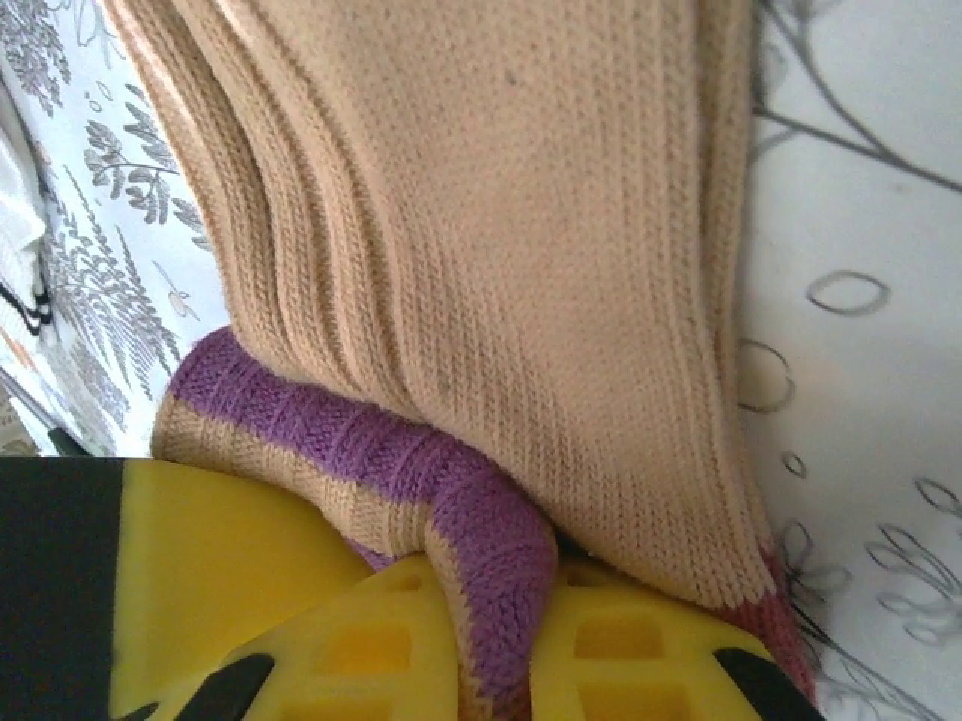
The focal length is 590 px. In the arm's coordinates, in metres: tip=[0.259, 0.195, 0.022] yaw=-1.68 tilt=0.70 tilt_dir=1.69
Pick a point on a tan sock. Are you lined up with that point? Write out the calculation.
Tan sock: at (472, 203)
Going straight down, the gripper lands at: (546, 524)
Offset right in the picture ≈ -0.007 m
Offset up in the picture ≈ 0.059 m
Picture right, in the arm's axes = (cos(yaw), sin(yaw)) = (cos(-1.68), sin(-1.68)) = (-0.109, -0.994)
Picture up, in the arm's axes = (-sin(yaw), cos(yaw)) = (0.994, -0.109)
Move = offset right × picture right + offset up × picture up = -0.007 × (-0.109, -0.994) + 0.059 × (0.994, -0.109) = (0.059, 0.001) m
New position = tip + move = (0.259, 0.195) + (0.059, 0.001) = (0.318, 0.196) m
Distance to move = √(0.059² + 0.001²) = 0.059 m
Lined up (within 0.02 m)? 0.059 ≥ 0.02, so no
